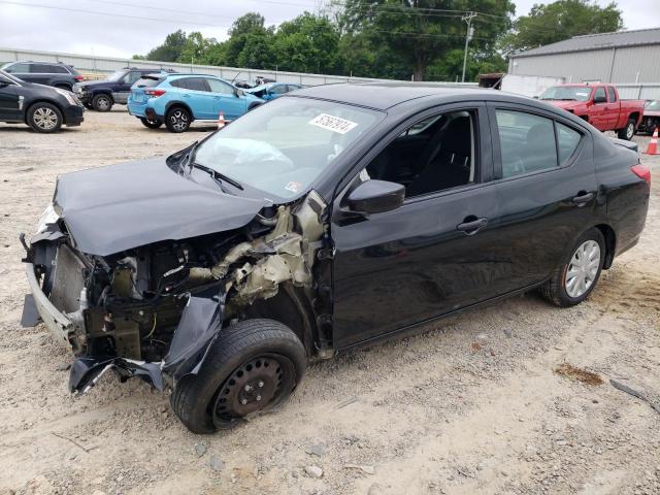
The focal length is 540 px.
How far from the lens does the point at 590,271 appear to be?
4.43 meters

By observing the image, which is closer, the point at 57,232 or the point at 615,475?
the point at 615,475

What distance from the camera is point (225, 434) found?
2.82m

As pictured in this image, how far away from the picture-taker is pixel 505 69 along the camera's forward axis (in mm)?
68125

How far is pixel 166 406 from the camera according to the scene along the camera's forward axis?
118 inches

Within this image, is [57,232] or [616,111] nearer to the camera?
[57,232]

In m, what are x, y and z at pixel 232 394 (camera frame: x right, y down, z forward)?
(-0.49, 0.73, 2.72)

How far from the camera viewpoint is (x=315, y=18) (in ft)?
246

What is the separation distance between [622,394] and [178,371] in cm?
266

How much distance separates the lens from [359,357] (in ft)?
11.8

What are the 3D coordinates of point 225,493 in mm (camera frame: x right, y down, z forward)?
(-470, 1105, 2449)

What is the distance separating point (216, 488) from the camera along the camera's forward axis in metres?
2.48

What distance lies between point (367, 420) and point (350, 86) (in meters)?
2.22

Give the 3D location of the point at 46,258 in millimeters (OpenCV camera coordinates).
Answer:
(-1699, 65, 3271)

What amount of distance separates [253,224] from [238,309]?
18.4 inches

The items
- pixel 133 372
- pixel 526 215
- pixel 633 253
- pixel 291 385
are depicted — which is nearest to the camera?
pixel 133 372

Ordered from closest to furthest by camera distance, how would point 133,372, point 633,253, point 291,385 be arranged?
point 133,372 → point 291,385 → point 633,253

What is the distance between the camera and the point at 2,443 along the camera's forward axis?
2.68 m

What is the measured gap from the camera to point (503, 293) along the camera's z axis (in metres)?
3.80

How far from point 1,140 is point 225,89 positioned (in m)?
6.28

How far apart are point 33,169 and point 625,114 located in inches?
656

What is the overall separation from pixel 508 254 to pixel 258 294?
5.93 feet
